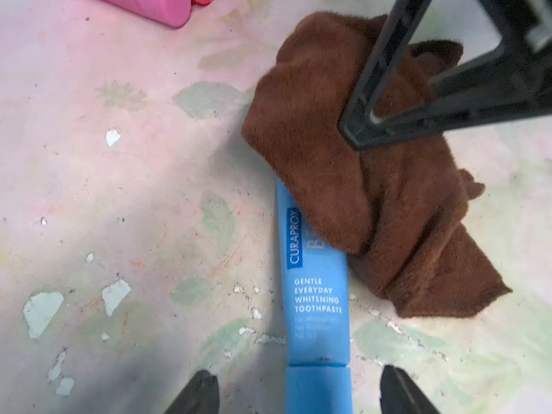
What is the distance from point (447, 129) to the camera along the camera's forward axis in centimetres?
10.3

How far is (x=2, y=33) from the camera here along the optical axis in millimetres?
225

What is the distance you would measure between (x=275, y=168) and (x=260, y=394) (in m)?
0.098

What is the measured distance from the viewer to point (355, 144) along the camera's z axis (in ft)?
0.412

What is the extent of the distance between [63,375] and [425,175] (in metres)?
0.185

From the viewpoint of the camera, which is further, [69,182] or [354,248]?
[69,182]

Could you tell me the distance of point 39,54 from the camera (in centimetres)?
21.8

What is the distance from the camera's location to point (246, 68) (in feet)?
0.687

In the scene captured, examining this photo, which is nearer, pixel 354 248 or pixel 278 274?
pixel 354 248

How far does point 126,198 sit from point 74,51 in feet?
0.386

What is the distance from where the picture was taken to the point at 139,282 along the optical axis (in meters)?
0.163

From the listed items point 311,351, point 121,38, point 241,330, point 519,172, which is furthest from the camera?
point 121,38

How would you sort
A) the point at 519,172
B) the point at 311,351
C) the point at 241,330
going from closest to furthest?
the point at 311,351 → the point at 241,330 → the point at 519,172

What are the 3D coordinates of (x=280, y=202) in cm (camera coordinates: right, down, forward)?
(0.3, -0.2, 15.3)

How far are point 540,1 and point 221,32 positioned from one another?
0.199m

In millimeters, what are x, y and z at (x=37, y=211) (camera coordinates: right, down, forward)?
(-131, 2, 178)

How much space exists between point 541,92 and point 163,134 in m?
0.186

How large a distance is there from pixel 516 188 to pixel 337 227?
13.2 centimetres

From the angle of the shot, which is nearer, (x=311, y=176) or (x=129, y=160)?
(x=311, y=176)

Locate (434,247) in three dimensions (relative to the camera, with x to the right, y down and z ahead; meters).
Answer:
(0.067, 0.016, 0.122)

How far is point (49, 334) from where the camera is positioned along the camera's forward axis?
156 millimetres

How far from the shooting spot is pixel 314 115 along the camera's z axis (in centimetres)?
12.7

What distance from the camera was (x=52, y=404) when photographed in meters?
0.146
